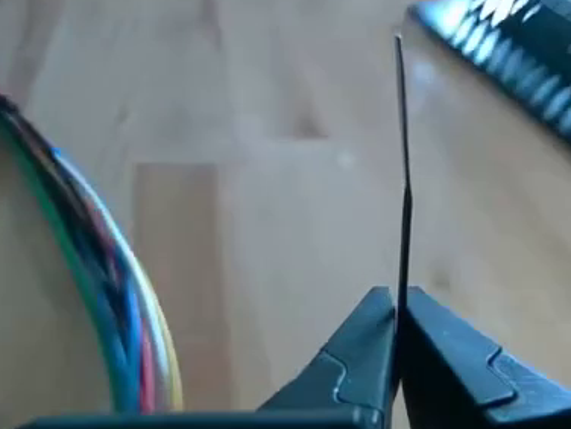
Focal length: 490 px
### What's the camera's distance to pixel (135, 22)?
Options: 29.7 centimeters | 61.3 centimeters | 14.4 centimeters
29.7 centimeters

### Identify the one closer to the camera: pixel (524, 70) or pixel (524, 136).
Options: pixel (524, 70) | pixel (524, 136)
pixel (524, 136)

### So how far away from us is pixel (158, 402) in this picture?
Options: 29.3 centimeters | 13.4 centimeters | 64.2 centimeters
13.4 centimeters

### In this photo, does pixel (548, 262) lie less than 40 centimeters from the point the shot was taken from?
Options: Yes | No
Yes

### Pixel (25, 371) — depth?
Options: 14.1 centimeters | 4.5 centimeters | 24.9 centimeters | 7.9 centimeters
14.1 centimeters

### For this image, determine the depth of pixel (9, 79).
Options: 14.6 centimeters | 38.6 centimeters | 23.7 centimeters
23.7 centimeters

